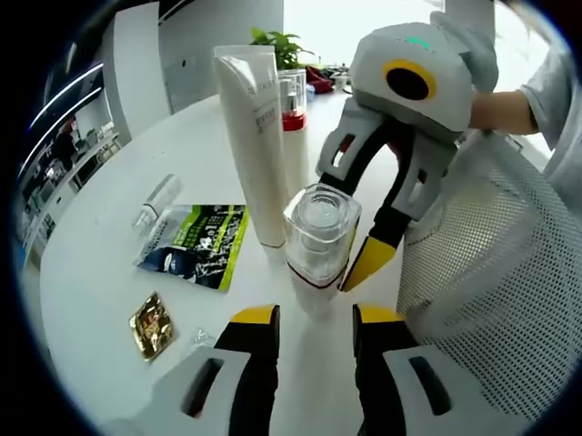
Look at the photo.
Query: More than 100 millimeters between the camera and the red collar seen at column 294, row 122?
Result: yes
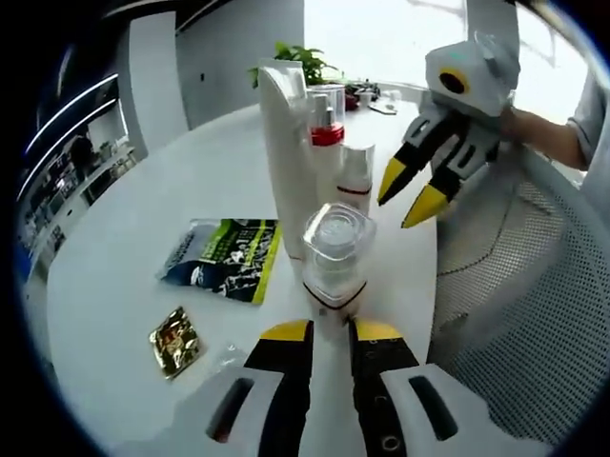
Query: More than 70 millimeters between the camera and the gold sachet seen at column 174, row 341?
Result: yes
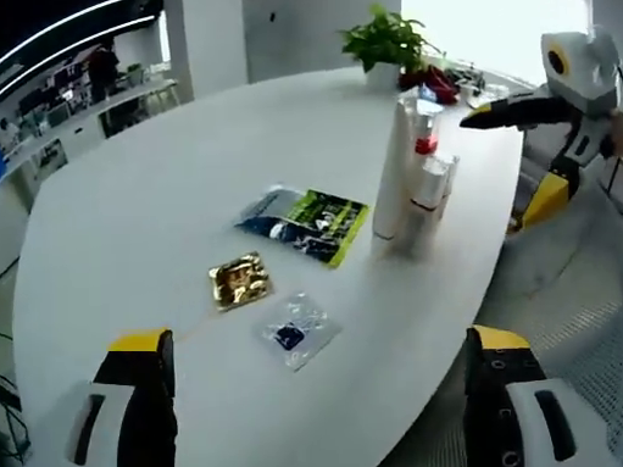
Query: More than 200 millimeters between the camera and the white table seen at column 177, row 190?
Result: yes
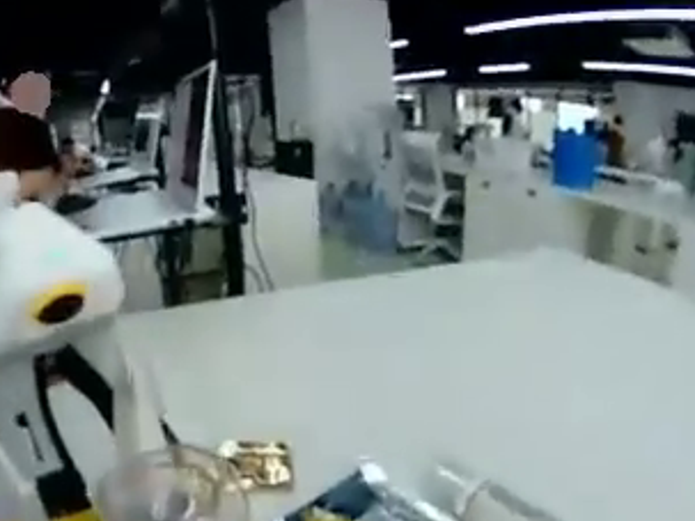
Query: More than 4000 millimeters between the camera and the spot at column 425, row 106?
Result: yes
